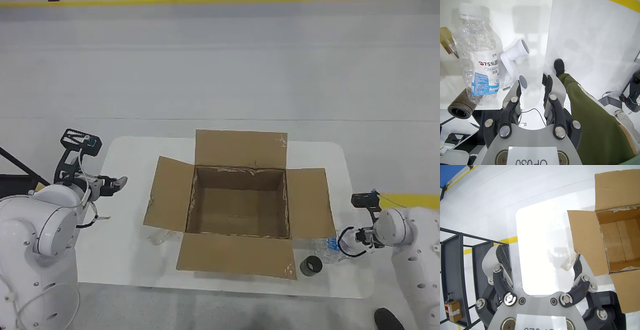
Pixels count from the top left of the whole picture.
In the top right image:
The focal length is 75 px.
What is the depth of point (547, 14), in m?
0.129
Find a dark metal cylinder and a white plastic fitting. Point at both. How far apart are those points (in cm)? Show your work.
Dark metal cylinder: at (460, 106), depth ≈ 15.9 cm
White plastic fitting: at (515, 54), depth ≈ 14.2 cm
Difference in the image plane ≈ 16.2 cm
Depth difference = 15.9 - 14.2 = 1.7 cm
Total distance = sqrt(difference in the image plane^2 + depth difference^2) = sqrt(16.2^2 + 1.7^2) = 16.3 cm
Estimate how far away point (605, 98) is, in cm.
119.7
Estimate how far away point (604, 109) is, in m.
0.371
